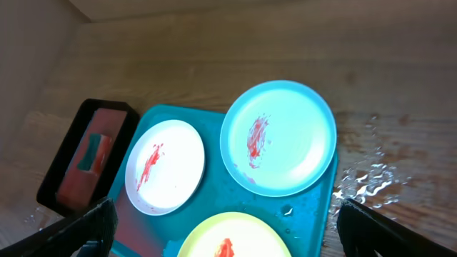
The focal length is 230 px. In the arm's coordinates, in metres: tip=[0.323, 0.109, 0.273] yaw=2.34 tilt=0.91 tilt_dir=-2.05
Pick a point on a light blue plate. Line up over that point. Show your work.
Light blue plate: pixel (278, 131)
Going straight down, the gripper lands at: (300, 226)
Error right in the image ~ -0.017 m
Error up in the image ~ 0.145 m
Image right, in the arm's axes = (cos(yaw), sin(yaw)) = (cos(2.34), sin(2.34)) = (-0.696, 0.718)
Image up, in the arm's axes = (-sin(yaw), cos(yaw)) = (-0.718, -0.696)
Move = error right * image right + error up * image up = -0.017 * (-0.696, 0.718) + 0.145 * (-0.718, -0.696) = (-0.092, -0.113) m
New position = tip + move = (0.323, 0.109) + (-0.092, -0.113) = (0.231, -0.004) m
Length of the move = sqrt((-0.092)**2 + (-0.113)**2) = 0.146 m
Already lined up (within 0.02 m)? 0.146 >= 0.02, so no
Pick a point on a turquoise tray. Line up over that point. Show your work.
Turquoise tray: pixel (150, 235)
Going straight down, the gripper lands at: (300, 226)
Error right in the image ~ -0.268 m
Error up in the image ~ -0.018 m
Image right, in the arm's axes = (cos(yaw), sin(yaw)) = (cos(2.34), sin(2.34)) = (-0.696, 0.718)
Image up, in the arm's axes = (-sin(yaw), cos(yaw)) = (-0.718, -0.696)
Move = error right * image right + error up * image up = -0.268 * (-0.696, 0.718) + (-0.018) * (-0.718, -0.696) = (0.199, -0.180) m
New position = tip + move = (0.323, 0.109) + (0.199, -0.180) = (0.522, -0.071) m
Length of the move = sqrt(0.199**2 + (-0.180)**2) = 0.268 m
Already lined up (within 0.02 m)? 0.268 >= 0.02, so no
